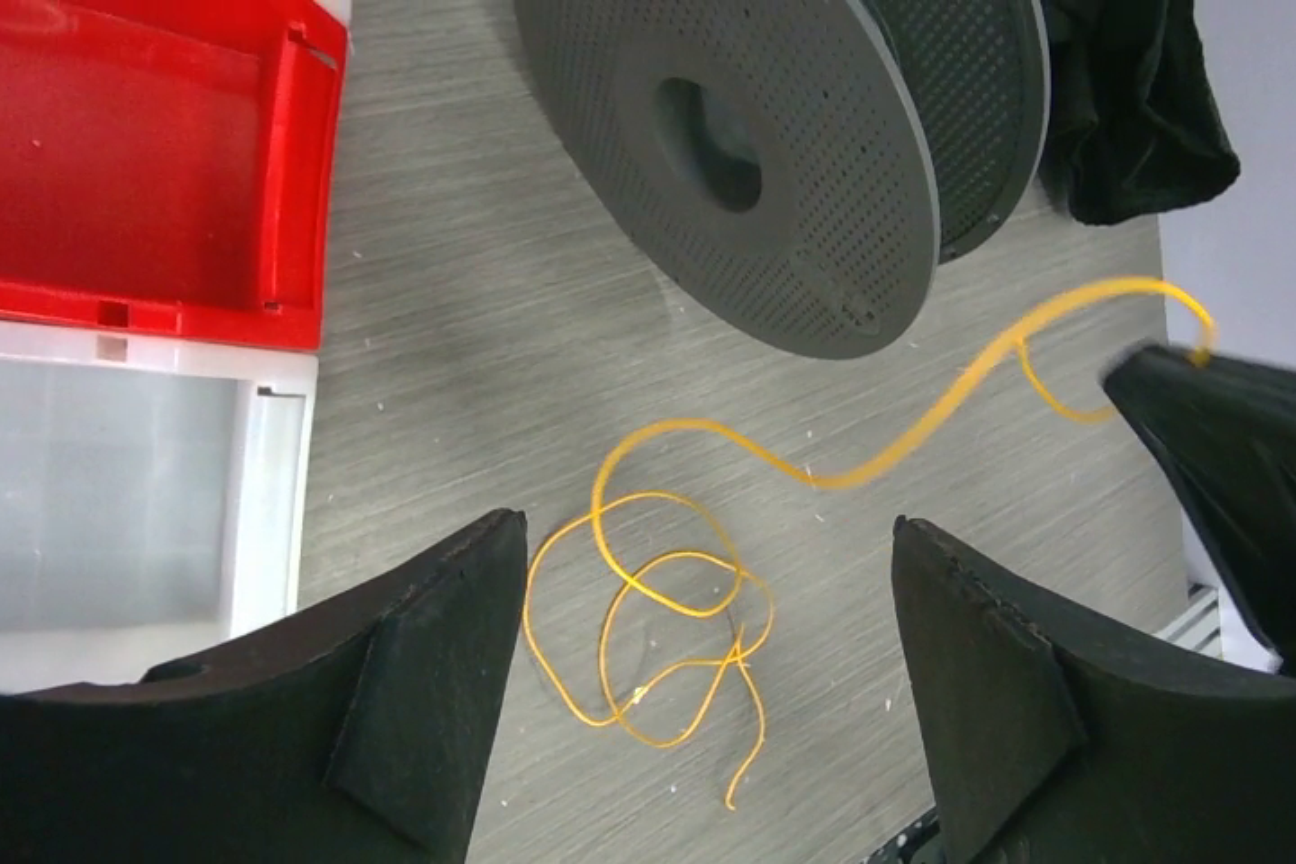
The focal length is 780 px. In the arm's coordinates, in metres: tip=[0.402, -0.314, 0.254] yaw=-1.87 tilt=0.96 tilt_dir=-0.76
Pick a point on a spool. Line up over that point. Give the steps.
Spool: at (801, 135)
Going straight down, the gripper lands at: (435, 456)
Offset right in the picture: about 0.075 m
Offset up in the picture: about 0.107 m
Picture right, in the arm's axes = (cos(yaw), sin(yaw)) = (cos(-1.87), sin(-1.87)) = (-0.295, -0.956)
Picture up, in the arm's axes = (-sin(yaw), cos(yaw)) = (0.956, -0.295)
Move = offset right * picture right + offset up * picture up = 0.075 * (-0.295, -0.956) + 0.107 * (0.956, -0.295) = (0.080, -0.103) m
New position = tip + move = (0.402, -0.314) + (0.080, -0.103) = (0.482, -0.417) m
Distance to move = sqrt(0.080^2 + (-0.103)^2) = 0.130 m
Already lined up (within 0.02 m)? 0.130 >= 0.02, so no
